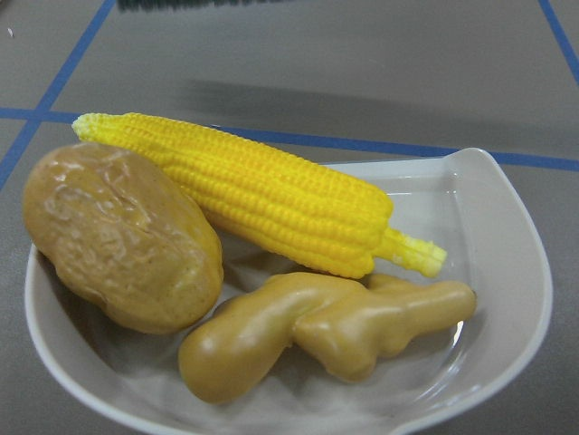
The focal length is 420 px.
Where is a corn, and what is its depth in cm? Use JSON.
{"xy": [310, 213], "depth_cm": 18.7}
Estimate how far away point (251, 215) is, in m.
0.19
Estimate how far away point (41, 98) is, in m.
0.30
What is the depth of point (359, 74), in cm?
32.2
